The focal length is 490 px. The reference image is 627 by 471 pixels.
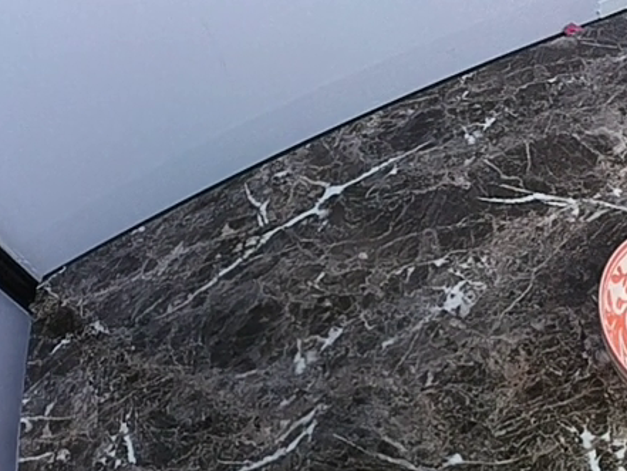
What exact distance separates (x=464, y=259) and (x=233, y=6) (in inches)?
11.87

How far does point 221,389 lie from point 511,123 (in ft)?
1.119

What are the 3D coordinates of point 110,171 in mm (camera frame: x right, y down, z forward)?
(-218, -71, 492)

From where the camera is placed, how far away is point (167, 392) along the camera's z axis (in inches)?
13.89

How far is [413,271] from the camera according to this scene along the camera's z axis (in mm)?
353

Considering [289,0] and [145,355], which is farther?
[289,0]

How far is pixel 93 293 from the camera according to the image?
0.464m

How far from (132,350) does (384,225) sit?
0.238 metres

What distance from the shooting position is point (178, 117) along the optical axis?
475mm

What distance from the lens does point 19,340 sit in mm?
507

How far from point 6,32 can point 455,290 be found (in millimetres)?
445

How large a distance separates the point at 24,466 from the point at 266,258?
0.290 m

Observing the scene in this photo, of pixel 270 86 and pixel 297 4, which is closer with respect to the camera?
pixel 297 4

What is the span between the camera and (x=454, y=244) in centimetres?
35.7

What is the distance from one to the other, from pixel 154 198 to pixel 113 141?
8.6 cm

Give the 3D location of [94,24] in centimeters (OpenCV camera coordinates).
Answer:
(-19.7, -19.6, 38.8)

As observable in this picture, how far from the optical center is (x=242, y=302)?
0.388 metres

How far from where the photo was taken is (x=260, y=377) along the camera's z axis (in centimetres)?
33.6

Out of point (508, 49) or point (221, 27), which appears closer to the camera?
point (221, 27)

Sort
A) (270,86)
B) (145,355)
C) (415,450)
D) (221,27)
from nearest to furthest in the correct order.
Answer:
(415,450), (145,355), (221,27), (270,86)

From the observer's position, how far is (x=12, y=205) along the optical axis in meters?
0.479

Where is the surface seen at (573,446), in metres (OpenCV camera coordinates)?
(0.150, 0.116, 0.233)

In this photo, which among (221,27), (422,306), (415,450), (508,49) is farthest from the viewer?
(508,49)
